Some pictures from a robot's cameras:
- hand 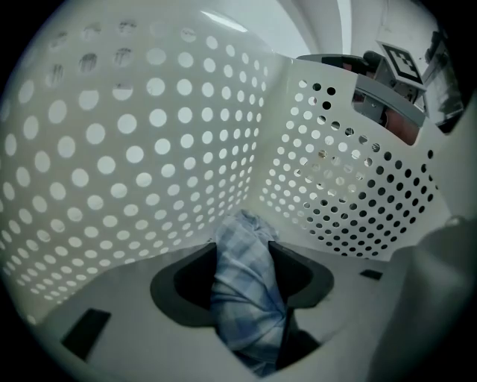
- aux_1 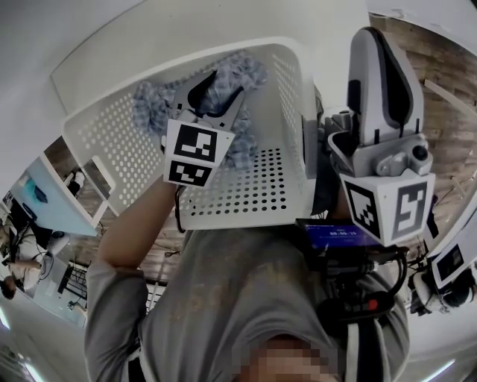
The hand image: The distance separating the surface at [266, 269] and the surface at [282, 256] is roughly 2 cm.
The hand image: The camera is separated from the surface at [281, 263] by 7 cm.
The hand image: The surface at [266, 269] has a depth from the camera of 8 cm.
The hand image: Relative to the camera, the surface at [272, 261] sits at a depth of 8 cm.
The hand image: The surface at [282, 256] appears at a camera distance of 7 cm.
